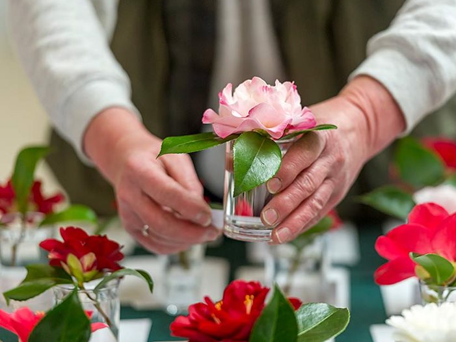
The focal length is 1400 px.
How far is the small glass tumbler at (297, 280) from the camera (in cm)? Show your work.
Edges: (264, 266), (329, 265)
Real size ≈ 6.7 cm
Apparent size = √((329 - 264)² + (266 - 265)²) = 65 px
Depth = focal length · real size / apparent size = 1400 · 6.7 / 65 = 144.3 cm
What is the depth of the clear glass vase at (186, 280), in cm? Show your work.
Edges: (191, 247), (184, 314)
Real size ≈ 7.1 cm
Apparent size = √((191 - 184)² + (314 - 247)²) = 67 px
Depth = focal length · real size / apparent size = 1400 · 7.1 / 67 = 148.4 cm
